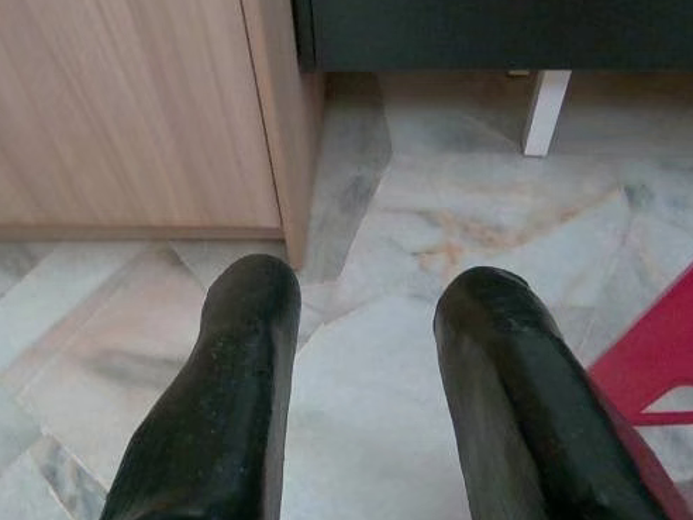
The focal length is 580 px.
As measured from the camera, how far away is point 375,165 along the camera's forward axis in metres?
1.005

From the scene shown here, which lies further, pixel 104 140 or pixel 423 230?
pixel 423 230

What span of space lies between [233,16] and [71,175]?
33.0cm

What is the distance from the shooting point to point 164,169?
28.20 inches

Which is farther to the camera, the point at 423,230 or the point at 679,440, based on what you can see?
the point at 423,230

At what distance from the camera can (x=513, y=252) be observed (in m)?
0.868

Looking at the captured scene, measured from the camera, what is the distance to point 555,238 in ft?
2.901

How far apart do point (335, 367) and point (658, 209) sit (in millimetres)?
579

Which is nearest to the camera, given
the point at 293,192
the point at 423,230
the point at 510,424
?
the point at 510,424

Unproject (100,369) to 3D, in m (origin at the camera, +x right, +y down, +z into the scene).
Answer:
(-0.332, 0.149, 0.756)

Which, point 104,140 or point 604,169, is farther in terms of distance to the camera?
point 604,169

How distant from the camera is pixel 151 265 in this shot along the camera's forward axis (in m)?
0.873

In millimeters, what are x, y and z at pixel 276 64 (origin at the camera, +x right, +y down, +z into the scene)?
(-80, -222, 652)

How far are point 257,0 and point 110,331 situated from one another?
494mm

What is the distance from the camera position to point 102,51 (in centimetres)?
59.5

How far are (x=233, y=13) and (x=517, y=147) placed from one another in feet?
2.063

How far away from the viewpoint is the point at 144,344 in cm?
78.1

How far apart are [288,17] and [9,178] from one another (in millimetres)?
422

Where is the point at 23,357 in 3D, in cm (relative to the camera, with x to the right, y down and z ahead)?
(-44.9, 13.5, 77.3)

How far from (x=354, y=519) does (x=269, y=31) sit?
0.542 meters

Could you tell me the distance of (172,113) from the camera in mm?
649

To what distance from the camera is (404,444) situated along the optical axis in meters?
0.681

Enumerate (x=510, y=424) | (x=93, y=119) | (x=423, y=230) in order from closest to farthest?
(x=510, y=424) → (x=93, y=119) → (x=423, y=230)
